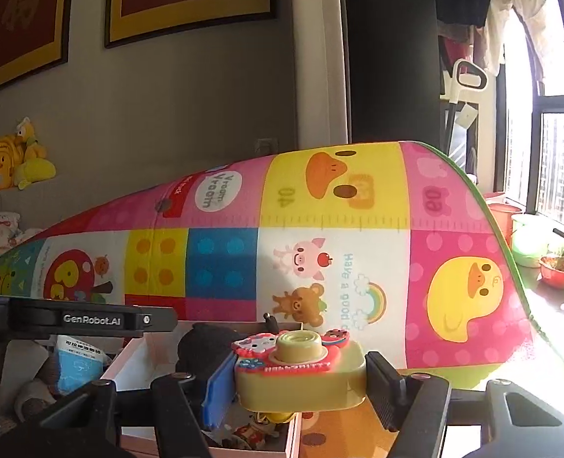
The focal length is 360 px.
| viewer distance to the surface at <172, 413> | 72mm |
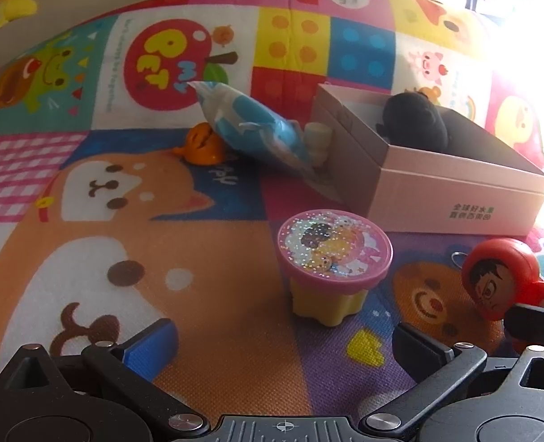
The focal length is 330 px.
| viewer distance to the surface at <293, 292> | 159mm |
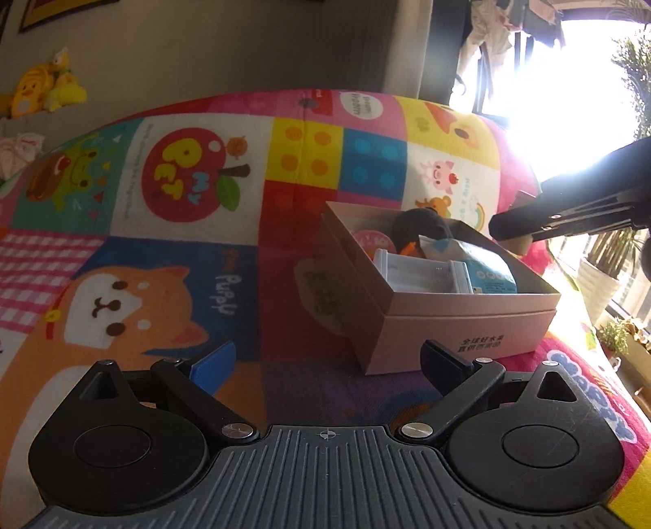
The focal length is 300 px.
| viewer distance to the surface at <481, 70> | 1920mm |
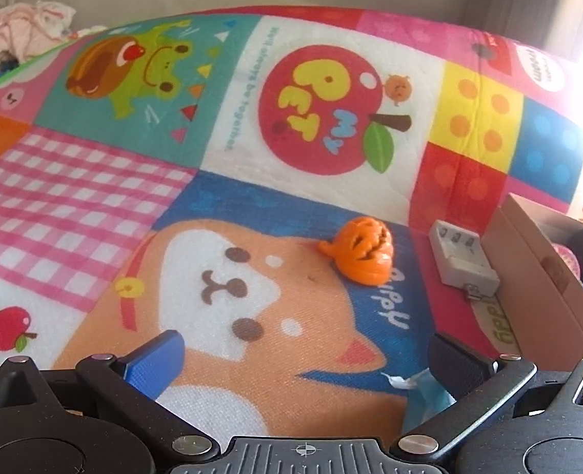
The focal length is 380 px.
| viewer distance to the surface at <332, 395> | 172mm |
